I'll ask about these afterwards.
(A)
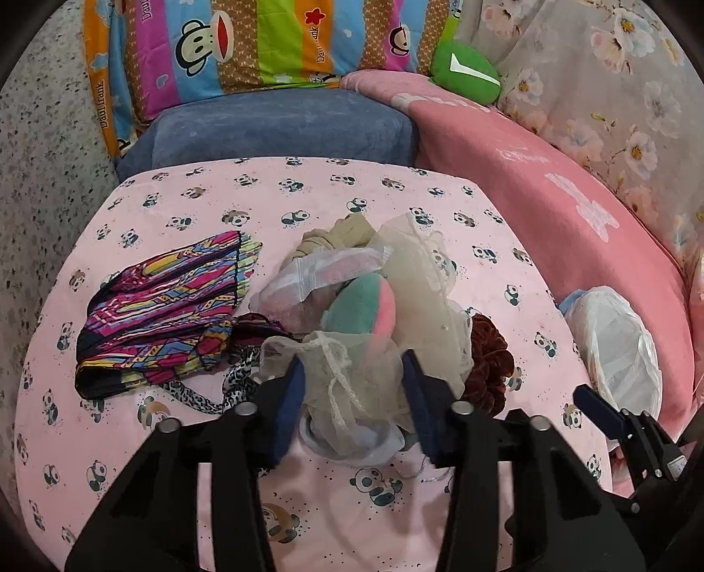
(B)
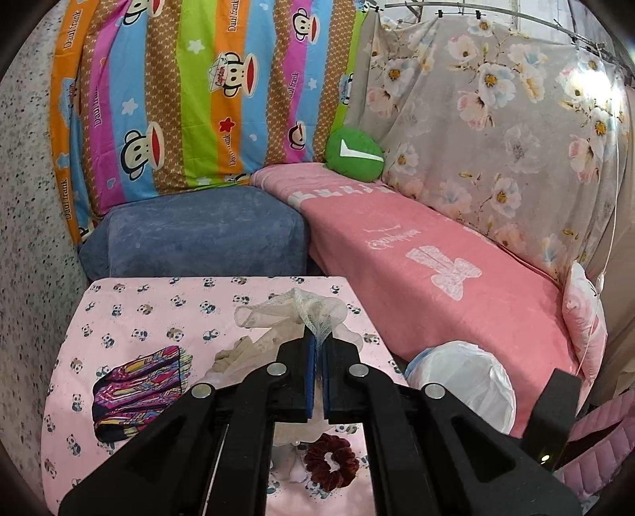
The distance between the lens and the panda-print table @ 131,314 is 38.3cm.
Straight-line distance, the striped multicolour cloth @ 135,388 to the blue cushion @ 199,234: 51.4cm.
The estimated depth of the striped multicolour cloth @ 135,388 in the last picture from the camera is 26.1cm.
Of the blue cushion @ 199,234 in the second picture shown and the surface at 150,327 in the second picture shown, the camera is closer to the surface at 150,327 in the second picture shown.
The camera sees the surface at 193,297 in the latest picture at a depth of 46.6cm.
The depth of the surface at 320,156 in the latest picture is 133.4cm.
